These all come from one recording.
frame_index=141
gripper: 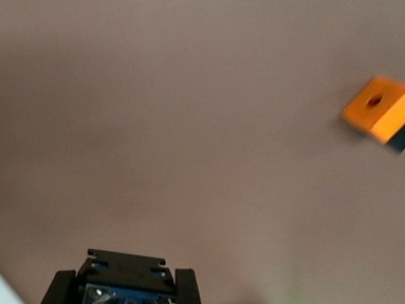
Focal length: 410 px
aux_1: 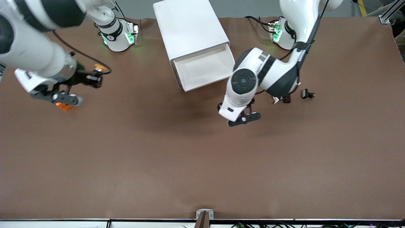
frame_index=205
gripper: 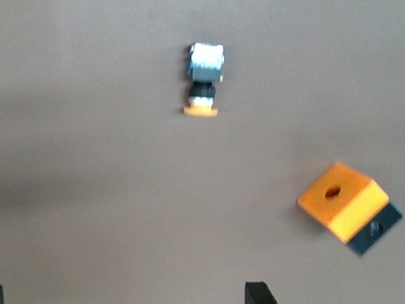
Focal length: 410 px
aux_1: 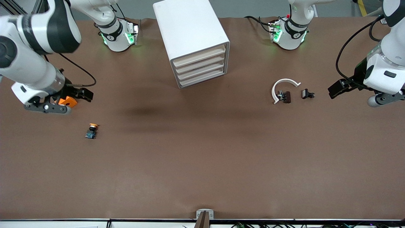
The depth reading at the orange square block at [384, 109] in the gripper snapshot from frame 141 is 57.4 cm.
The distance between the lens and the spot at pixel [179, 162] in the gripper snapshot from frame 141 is 60.4 cm.
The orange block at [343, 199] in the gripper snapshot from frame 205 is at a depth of 49.0 cm.
